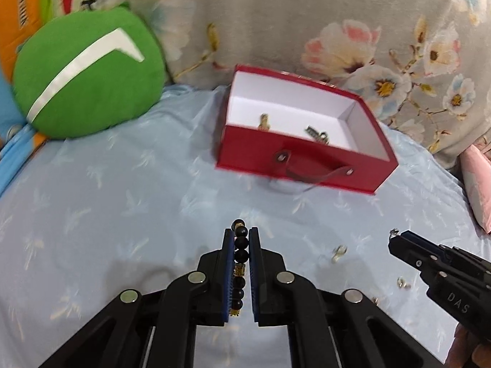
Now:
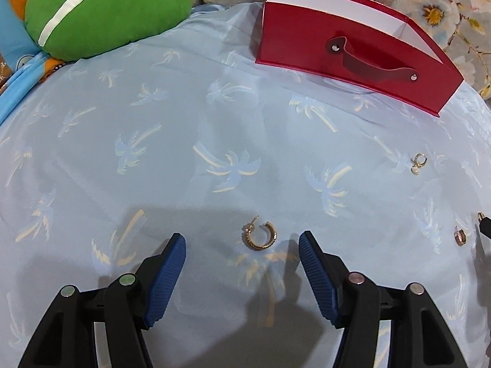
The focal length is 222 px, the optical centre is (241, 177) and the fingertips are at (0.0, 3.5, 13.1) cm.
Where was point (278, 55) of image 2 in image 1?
[234, 162]
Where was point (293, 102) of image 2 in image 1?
[242, 214]
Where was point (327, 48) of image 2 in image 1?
[274, 158]
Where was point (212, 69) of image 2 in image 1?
[181, 180]
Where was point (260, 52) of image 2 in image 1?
[220, 158]
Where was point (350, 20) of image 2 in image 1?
[294, 137]
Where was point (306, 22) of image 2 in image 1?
[257, 140]
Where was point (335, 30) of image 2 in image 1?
[281, 145]
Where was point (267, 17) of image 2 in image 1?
[226, 136]
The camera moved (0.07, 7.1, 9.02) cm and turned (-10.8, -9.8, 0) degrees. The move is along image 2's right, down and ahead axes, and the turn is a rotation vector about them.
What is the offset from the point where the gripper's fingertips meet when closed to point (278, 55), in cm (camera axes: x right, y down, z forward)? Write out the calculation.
Match in image 1: (234, 162)
Lens distortion: too large to triangulate
Estimated depth ≈ 26.2 cm
Right of the camera ≈ 5.0 cm
Down from the camera ≈ -16.2 cm
Offset = (right, down, depth) - fingertips = (5.0, -16.2, 26.2) - (0.0, 3.5, 13.1) = (5.0, -19.7, 13.1) cm
Would the fingertips close on that exact spot? no
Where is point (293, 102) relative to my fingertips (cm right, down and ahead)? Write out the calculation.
Match in image 1: (242, 214)
Lens distortion: too large to triangulate
Estimated depth ≈ 21.5 cm
Right of the camera ≈ 5.4 cm
Down from the camera ≈ -7.7 cm
Offset = (right, down, depth) - fingertips = (5.4, -7.7, 21.5) - (0.0, 3.5, 13.1) = (5.4, -11.2, 8.4) cm
Would the fingertips close on that exact spot? no
